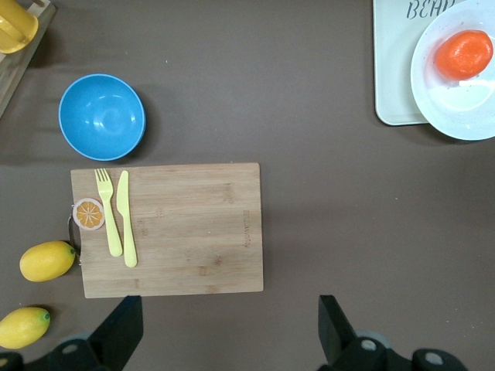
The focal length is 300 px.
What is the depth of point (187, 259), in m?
0.544
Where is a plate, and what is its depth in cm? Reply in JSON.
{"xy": [458, 107], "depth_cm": 53.5}
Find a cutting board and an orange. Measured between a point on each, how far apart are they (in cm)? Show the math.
Cutting board: at (196, 212), depth ≈ 53.3 cm
Orange: at (466, 53), depth ≈ 48.1 cm
Difference across the image ≈ 51.6 cm
Depth difference = 53.3 − 48.1 = 5.2 cm
Straight-line distance = √(difference across the image² + depth difference²) = √(51.6² + 5.2²) = 51.9 cm
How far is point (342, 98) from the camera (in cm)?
53.0
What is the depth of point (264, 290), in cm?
56.8
